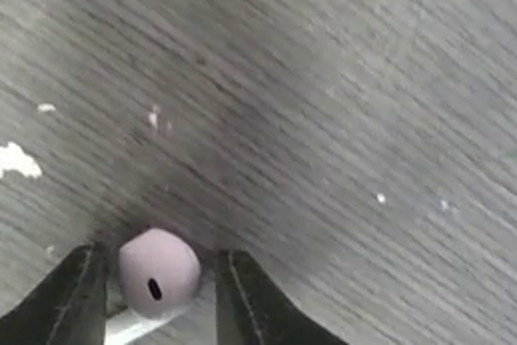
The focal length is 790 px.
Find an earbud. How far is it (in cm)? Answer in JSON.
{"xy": [156, 262], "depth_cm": 14.6}
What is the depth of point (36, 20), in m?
0.13
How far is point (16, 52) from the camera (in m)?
0.13
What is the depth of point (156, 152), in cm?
14.0
